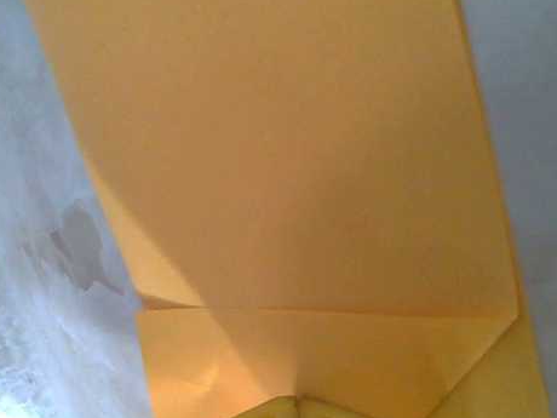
The scene depth at the spot at (x=124, y=194) is 11.5 cm.
The estimated depth of the spot at (x=191, y=308) from the camera is 10.8 cm.
The camera sees the spot at (x=308, y=92) at a depth of 6.8 cm.
The camera sees the spot at (x=93, y=350) at a depth of 16.7 cm.
The spot at (x=52, y=262) sits 17.1 cm from the camera.
Relative to the camera, the spot at (x=167, y=78) sits at a depth of 9.0 cm.
